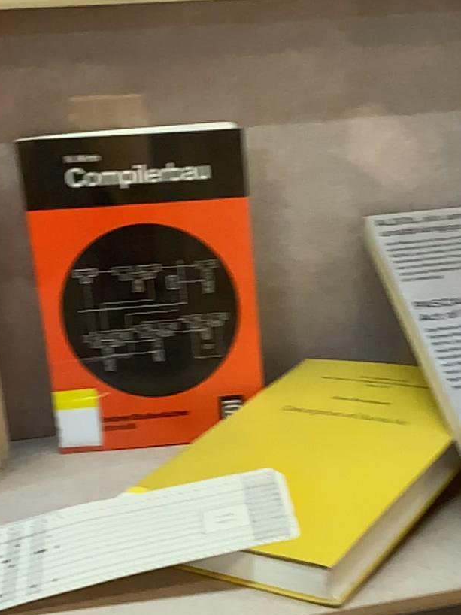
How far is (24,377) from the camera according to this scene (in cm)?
83

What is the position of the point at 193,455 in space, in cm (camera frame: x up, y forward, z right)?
(-9, 75, -2)

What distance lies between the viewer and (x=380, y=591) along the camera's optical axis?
2.02 feet

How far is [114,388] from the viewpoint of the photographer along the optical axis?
812 millimetres

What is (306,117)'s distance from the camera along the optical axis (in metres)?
0.81

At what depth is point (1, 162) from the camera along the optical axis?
2.59 ft

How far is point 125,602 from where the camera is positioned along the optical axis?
0.63 metres

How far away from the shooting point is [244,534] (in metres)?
0.63

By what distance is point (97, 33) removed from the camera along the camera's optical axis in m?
0.79

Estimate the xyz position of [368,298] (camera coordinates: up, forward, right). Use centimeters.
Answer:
(1, 87, 10)

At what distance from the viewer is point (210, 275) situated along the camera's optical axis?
808 mm
